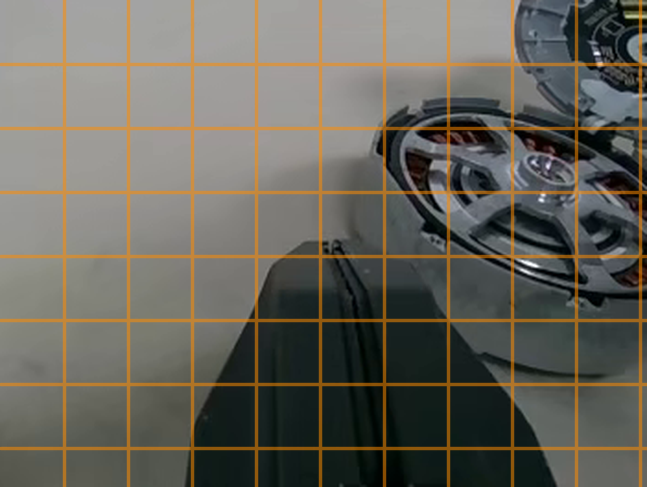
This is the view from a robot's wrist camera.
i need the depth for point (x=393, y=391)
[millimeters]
roughly 66 mm
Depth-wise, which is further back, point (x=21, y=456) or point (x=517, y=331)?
point (x=517, y=331)
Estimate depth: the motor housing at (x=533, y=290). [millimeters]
roughly 160 mm
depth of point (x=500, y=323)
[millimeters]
roughly 167 mm
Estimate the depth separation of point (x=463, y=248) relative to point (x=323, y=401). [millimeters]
roughly 100 mm
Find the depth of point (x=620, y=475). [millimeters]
roughly 157 mm
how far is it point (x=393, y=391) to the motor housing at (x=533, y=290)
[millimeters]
roughly 102 mm
